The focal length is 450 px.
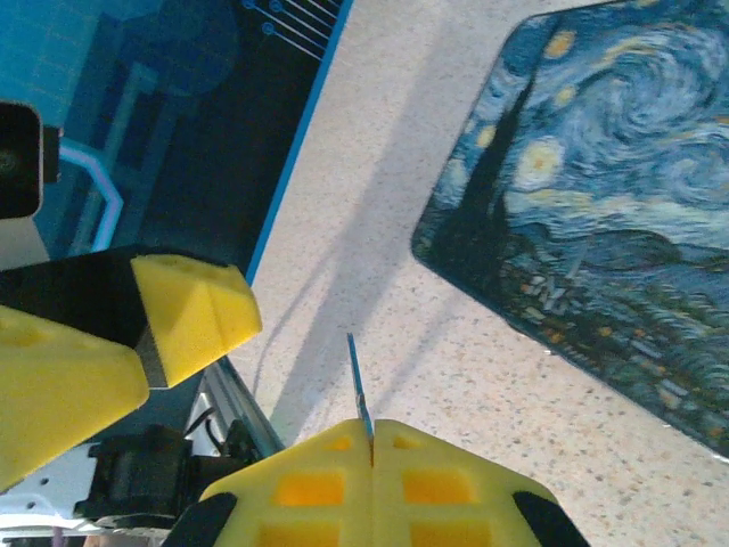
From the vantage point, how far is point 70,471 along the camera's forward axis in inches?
14.68

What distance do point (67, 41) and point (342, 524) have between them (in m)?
0.738

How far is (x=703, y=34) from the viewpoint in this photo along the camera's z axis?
0.455 ft

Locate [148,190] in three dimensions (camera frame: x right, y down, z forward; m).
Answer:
(-0.324, -0.130, 0.659)

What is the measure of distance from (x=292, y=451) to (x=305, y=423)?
14.44 inches

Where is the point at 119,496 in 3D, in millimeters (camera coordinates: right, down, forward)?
(-207, 183, 370)

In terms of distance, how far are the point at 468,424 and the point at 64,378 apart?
0.218m

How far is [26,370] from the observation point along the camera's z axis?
10.3cm

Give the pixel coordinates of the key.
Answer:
(358, 382)

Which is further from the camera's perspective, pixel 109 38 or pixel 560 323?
pixel 109 38

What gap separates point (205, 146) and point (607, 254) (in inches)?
26.02

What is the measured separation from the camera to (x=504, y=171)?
0.195m

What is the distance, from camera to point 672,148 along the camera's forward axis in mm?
137

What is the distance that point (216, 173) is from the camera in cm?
70.1

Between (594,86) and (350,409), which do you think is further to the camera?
(350,409)

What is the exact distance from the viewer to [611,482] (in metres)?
0.193

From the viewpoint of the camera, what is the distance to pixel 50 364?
4.12 inches

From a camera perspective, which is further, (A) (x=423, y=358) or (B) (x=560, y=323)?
(A) (x=423, y=358)
